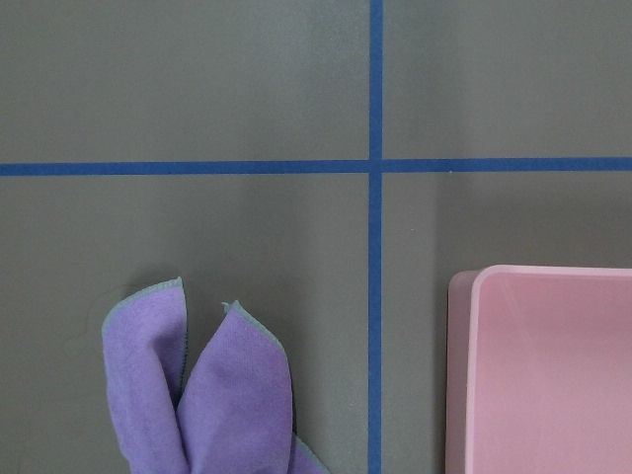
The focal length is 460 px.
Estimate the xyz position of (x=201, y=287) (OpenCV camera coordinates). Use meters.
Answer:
(-0.090, 0.041, 0.357)

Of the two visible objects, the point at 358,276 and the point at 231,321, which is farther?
the point at 358,276

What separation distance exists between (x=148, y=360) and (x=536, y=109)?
13.04 inches

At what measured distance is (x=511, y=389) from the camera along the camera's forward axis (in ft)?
1.107

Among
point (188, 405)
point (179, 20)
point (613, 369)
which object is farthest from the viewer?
point (179, 20)

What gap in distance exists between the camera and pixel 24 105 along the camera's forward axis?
0.370 metres

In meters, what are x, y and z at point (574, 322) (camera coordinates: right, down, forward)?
(0.188, 0.064, 0.334)

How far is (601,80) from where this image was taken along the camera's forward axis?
337 millimetres

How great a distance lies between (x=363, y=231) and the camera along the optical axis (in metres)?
0.348

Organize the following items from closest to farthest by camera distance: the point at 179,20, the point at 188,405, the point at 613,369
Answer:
the point at 188,405 → the point at 613,369 → the point at 179,20

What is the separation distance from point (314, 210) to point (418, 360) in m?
0.138

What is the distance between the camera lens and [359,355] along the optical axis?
0.347m

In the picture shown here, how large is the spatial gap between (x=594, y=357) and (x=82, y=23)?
47.3 cm

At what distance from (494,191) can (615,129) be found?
3.88 inches

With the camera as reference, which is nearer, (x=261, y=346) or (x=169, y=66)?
(x=261, y=346)

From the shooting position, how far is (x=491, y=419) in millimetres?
338

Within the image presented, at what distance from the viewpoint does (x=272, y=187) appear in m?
0.354

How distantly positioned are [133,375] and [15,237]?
0.168m

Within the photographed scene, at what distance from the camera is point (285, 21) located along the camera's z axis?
13.98 inches

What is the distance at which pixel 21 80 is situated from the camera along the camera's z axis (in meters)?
0.371

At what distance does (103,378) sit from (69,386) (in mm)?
29

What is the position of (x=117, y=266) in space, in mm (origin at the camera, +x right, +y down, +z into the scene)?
(-159, 24, 363)

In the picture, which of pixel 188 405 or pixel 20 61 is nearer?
pixel 188 405
